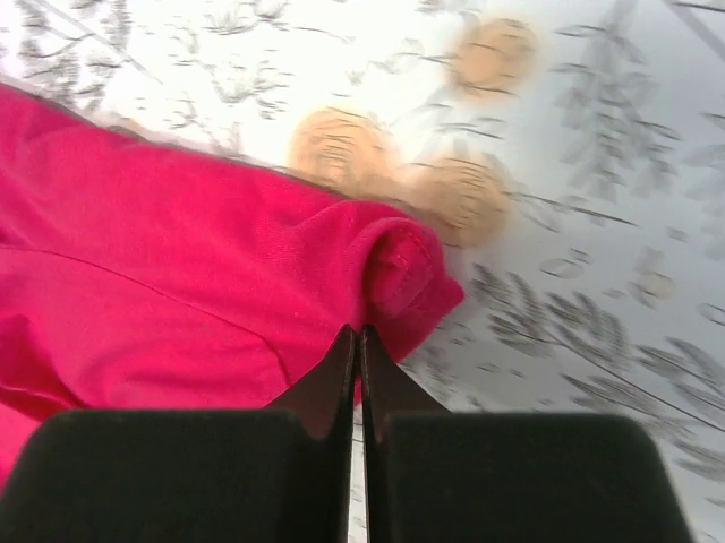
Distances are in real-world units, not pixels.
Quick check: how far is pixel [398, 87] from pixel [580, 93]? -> approximately 49 millimetres
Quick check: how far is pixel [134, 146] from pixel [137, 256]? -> approximately 44 millimetres
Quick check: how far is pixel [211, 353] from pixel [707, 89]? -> approximately 179 millimetres
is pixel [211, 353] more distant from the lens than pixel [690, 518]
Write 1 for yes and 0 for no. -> 1
